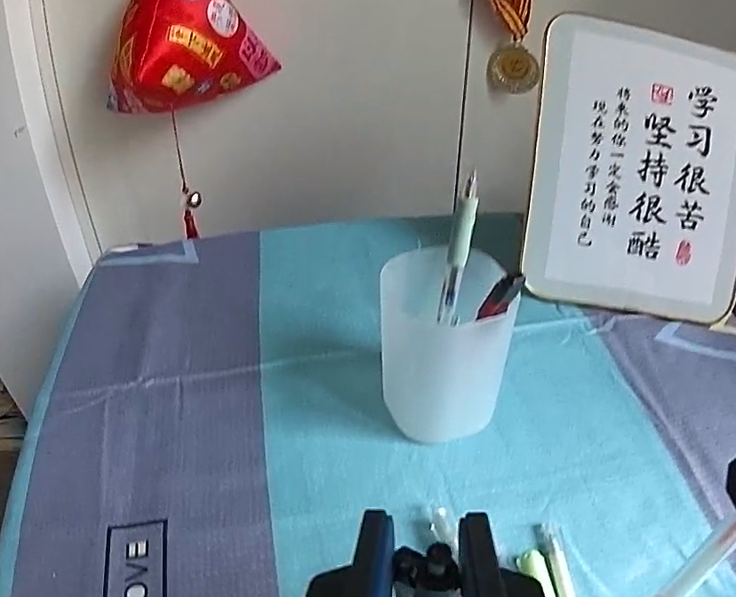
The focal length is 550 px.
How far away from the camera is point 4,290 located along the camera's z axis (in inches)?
26.82

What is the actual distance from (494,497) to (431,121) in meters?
0.53

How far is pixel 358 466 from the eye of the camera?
307mm

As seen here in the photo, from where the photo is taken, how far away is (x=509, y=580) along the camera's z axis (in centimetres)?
8.6

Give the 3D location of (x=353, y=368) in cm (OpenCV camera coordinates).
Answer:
(-1.0, 4.7, 37.2)

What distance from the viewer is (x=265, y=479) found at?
0.987 ft

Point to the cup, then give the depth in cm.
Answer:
(444, 363), 27.4 cm

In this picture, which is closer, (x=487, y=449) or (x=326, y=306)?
(x=487, y=449)

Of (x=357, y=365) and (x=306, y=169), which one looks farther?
(x=306, y=169)

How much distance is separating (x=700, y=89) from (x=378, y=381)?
34.9 centimetres

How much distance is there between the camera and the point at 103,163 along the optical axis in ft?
2.18

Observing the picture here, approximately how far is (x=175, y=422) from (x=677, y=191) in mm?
413

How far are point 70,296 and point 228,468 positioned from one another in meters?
0.54

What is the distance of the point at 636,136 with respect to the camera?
1.260 ft

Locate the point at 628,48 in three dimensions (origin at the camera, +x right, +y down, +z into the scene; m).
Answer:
(0.197, -0.211, 0.371)

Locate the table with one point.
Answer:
(217,363)

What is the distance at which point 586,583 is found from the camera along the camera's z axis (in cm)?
23.9

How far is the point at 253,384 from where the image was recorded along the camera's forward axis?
362mm

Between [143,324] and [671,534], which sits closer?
[671,534]
